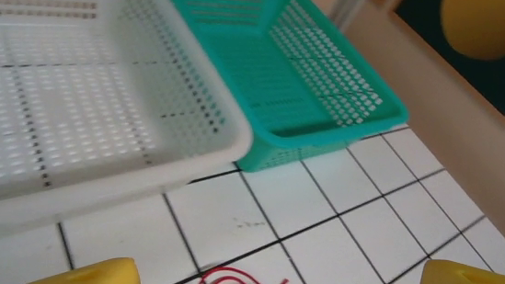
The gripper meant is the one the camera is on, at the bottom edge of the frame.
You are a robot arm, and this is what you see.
In a straight line, how far is the white basket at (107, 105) from the fingertips (centimetres)?
39.4
